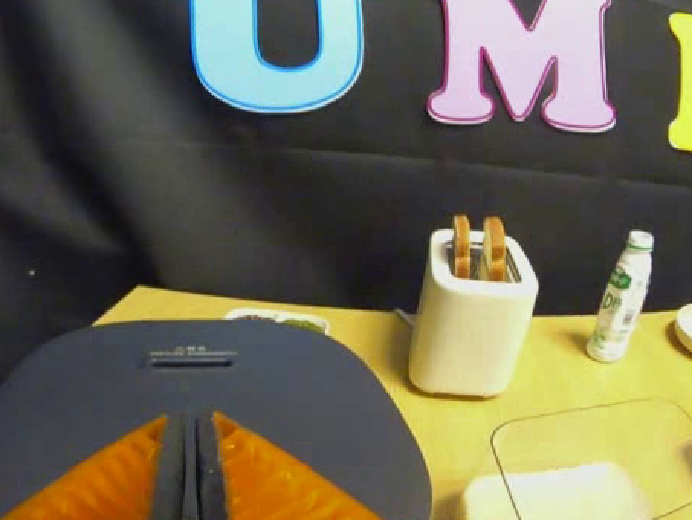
What's the straight distance from point <75, 343> over to point <155, 268>? (Unit: centimeters) Just the number. Answer: 56.5
checking depth order, point <338, 271> or point <352, 11> nearer the camera? Answer: point <352, 11>
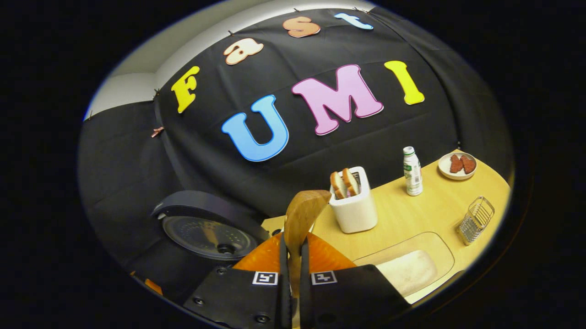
What's the straight distance from the small bottle at <412, 171> over to the spoon at <301, 212>? (Unit: centimeters) Just the number. Answer: 48.5
checking depth order, the cooker lid at <206, 232> or the small bottle at <412, 171> nearer the camera? Answer: cooker lid
